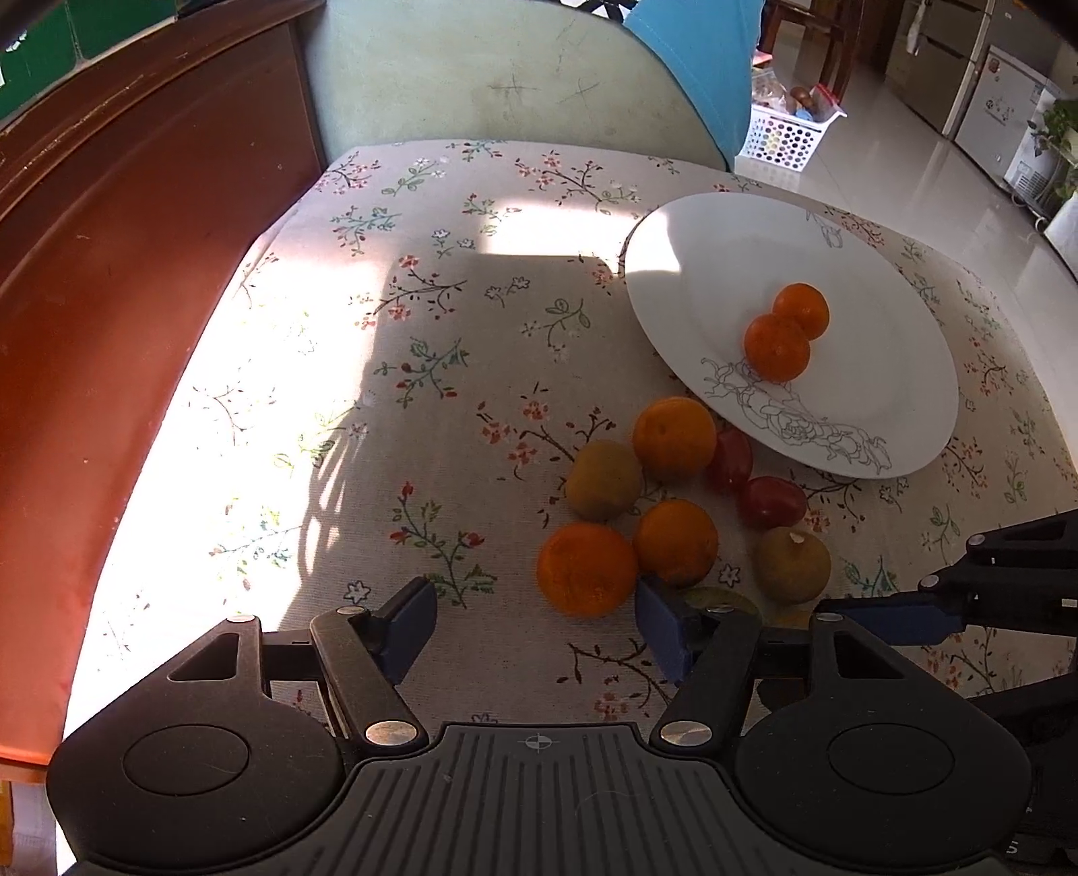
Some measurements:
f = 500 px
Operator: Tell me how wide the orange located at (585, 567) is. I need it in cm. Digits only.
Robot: 3.3
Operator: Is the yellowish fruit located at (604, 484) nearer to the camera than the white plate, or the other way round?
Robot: yellowish fruit
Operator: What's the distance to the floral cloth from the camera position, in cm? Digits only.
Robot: 21.5
